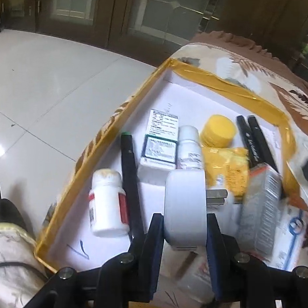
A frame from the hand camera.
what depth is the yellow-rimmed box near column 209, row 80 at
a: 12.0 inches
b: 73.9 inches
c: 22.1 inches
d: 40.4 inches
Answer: a
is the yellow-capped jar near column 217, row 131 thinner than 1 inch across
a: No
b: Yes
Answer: a
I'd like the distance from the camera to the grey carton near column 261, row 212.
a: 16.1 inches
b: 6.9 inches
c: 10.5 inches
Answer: b
